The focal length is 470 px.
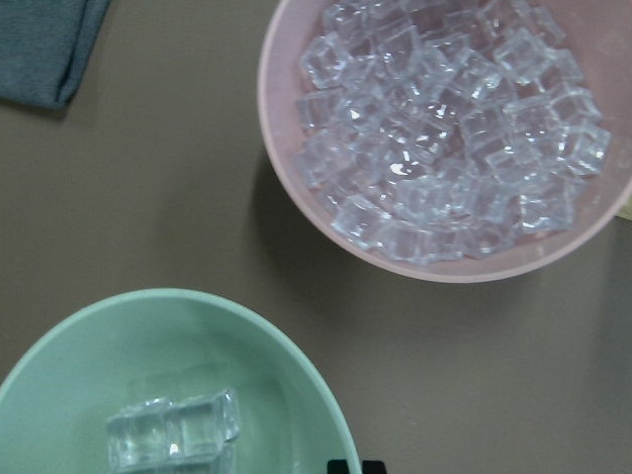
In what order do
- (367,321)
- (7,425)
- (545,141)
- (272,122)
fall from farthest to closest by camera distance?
(367,321)
(545,141)
(272,122)
(7,425)

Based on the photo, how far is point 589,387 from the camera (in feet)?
1.031

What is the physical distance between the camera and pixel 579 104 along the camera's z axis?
0.266 meters

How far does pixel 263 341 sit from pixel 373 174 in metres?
0.129

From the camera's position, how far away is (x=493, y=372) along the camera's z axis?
12.52 inches

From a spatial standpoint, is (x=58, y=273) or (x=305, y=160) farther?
(x=58, y=273)

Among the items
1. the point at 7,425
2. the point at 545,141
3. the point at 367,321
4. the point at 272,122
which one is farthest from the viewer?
the point at 367,321

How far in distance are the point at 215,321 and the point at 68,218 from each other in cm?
20.9

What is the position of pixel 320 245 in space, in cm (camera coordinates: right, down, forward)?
(0.3, 0.6, 33.0)

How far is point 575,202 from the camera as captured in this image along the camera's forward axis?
0.810 ft

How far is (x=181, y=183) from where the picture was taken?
13.28 inches

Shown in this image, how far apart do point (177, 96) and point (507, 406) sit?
318 mm

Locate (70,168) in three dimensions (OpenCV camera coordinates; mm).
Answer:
(-180, -51, 342)

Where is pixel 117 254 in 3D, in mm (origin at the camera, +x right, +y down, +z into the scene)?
(-142, 12, 336)

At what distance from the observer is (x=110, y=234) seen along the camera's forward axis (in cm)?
33.7

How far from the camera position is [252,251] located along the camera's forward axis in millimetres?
331

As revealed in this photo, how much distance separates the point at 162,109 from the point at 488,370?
296 mm

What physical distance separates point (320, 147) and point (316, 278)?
9.9cm

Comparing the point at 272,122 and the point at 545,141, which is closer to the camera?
the point at 272,122

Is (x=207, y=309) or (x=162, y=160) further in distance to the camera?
(x=162, y=160)

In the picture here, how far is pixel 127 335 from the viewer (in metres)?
0.190

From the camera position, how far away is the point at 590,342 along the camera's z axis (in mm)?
316

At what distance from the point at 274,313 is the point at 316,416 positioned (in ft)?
0.463
